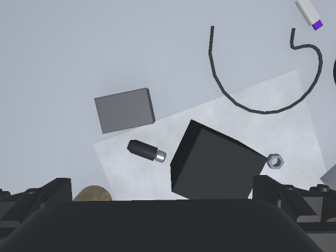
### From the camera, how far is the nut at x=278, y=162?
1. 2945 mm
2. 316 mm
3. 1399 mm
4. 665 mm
2

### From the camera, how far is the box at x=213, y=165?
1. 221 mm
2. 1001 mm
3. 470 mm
1

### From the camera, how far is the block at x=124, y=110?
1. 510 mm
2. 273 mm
2

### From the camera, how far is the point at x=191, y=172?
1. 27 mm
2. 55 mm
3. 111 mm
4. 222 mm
4

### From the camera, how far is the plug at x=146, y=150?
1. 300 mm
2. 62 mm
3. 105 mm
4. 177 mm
1

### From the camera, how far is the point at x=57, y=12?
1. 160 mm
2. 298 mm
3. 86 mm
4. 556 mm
2

